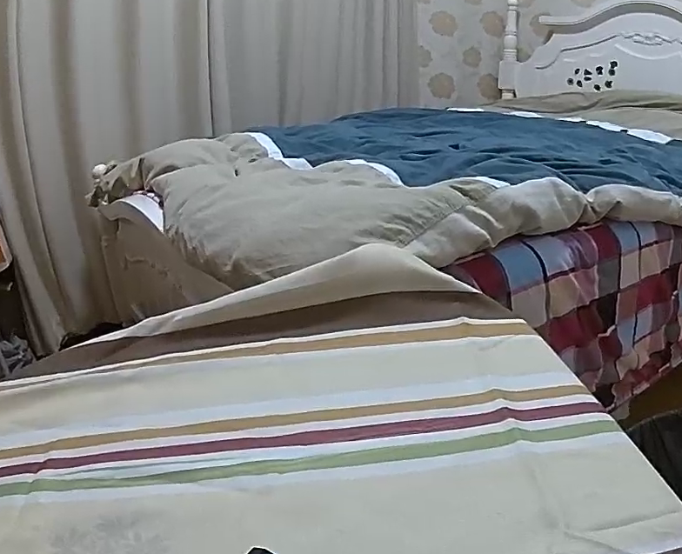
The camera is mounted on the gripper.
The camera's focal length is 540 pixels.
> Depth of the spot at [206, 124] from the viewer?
Roughly 77.4in from the viewpoint.
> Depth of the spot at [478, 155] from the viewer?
Roughly 31.0in from the viewpoint.
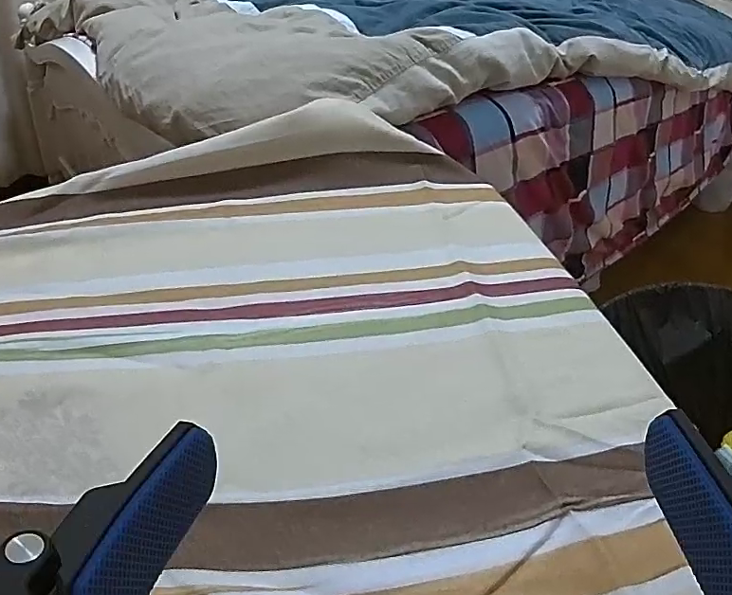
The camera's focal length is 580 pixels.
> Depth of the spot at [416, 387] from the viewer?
Roughly 10.3in from the viewpoint.
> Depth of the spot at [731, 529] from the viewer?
Roughly 2.8in from the viewpoint.
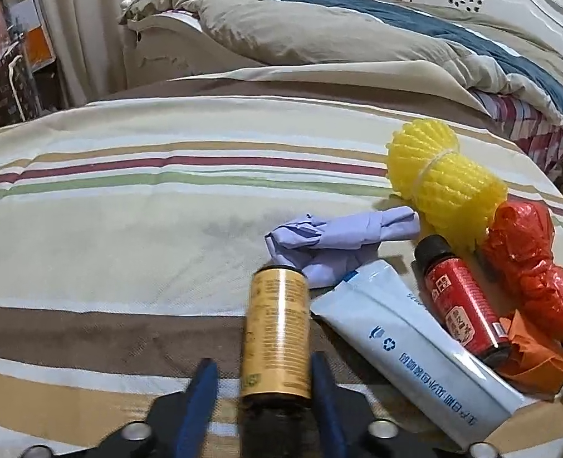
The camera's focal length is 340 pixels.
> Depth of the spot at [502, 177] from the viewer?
Roughly 10.1in from the viewpoint.
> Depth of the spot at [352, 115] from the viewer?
Roughly 11.6in from the viewpoint.
